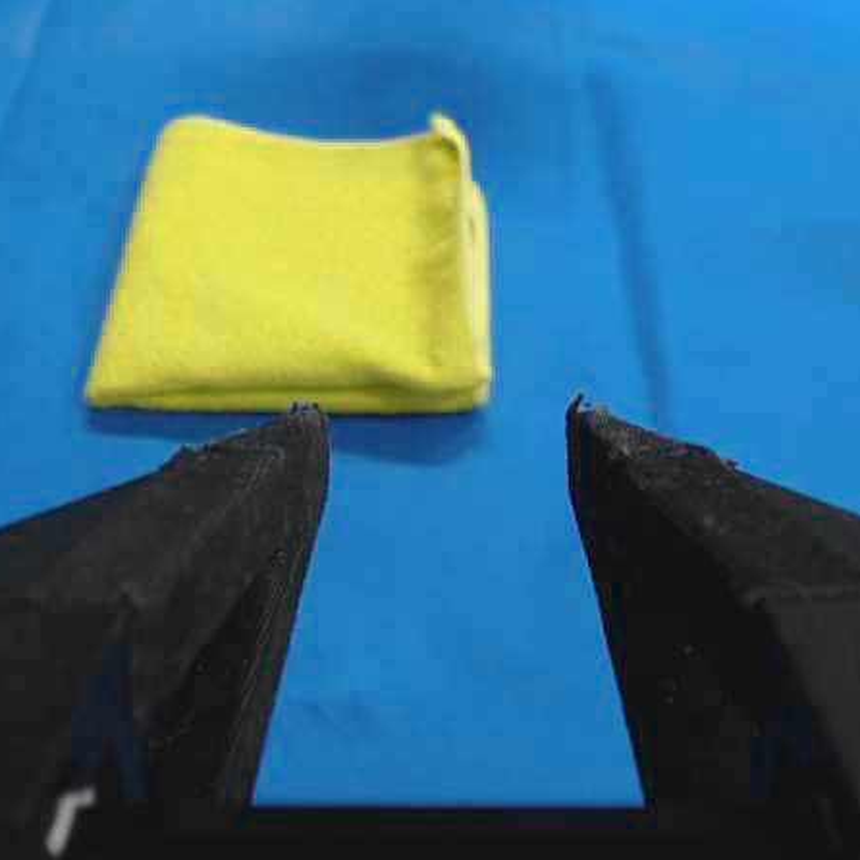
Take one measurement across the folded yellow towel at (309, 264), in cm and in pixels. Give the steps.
Physical size ≈ 14.3 cm
Opposite edges: (120, 264), (488, 264)
Size in pixels = 488 - 120 = 368 px
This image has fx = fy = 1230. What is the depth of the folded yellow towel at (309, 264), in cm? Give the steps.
Depth = focal length × physical size / size in pixels = 1230 × 14.3 / 368 = 47.8 cm
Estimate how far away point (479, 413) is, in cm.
44.7
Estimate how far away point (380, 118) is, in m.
0.57
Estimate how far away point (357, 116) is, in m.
0.57
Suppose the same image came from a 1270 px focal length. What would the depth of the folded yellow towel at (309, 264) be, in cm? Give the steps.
Depth = focal length × physical size / size in pixels = 1270 × 14.3 / 368 = 49.4 cm
